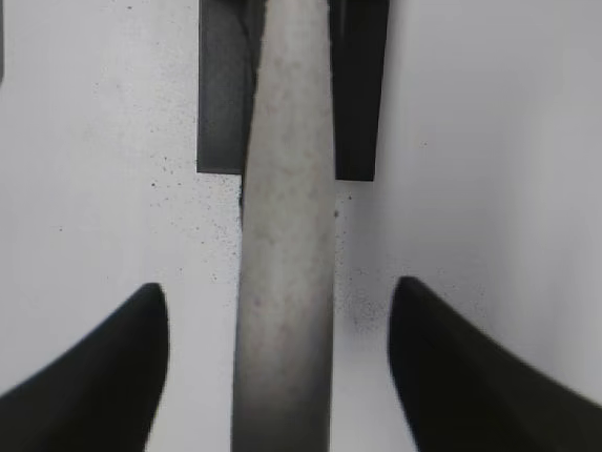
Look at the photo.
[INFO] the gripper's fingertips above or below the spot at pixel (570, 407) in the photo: above
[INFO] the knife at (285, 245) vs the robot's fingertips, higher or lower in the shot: higher
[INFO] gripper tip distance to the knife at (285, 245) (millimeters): 39
